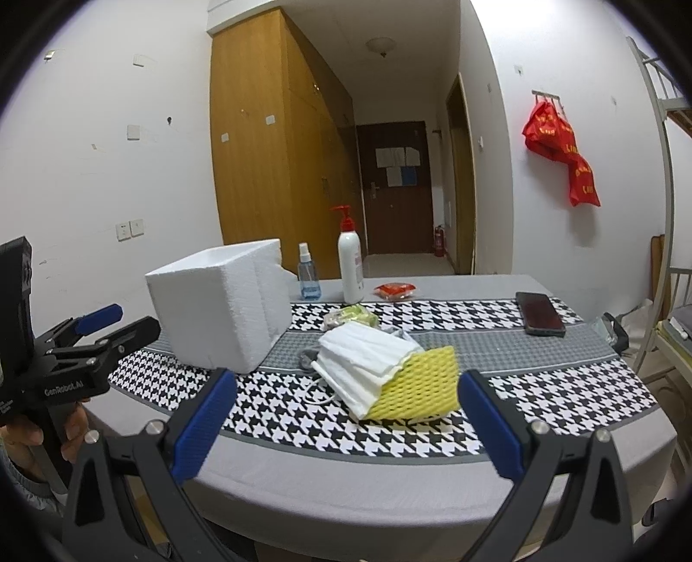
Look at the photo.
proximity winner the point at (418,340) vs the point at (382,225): The point at (418,340).
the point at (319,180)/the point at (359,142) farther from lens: The point at (359,142).
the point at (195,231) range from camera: 145 cm.
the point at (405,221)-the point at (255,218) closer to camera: The point at (255,218).
